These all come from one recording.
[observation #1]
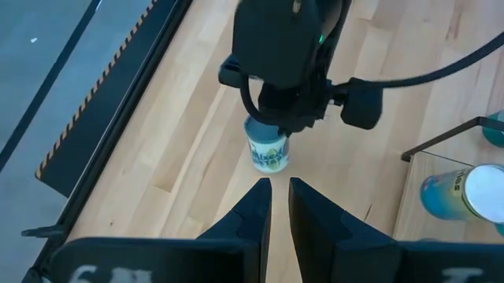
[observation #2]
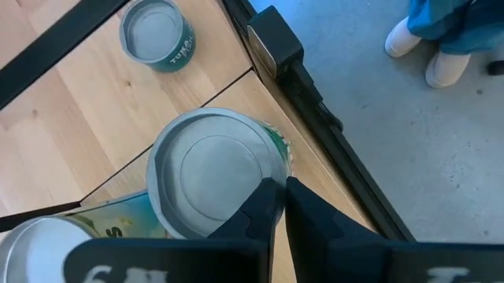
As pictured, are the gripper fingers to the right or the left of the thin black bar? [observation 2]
right

